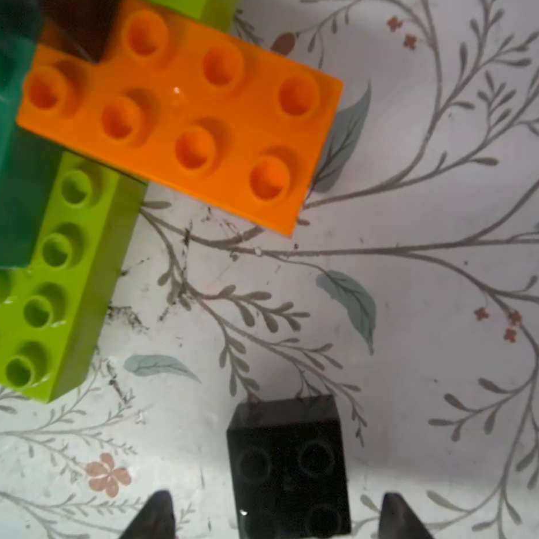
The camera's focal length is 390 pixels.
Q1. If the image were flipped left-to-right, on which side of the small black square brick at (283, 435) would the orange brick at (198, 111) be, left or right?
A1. right

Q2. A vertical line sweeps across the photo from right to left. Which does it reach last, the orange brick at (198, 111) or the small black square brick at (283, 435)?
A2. the orange brick

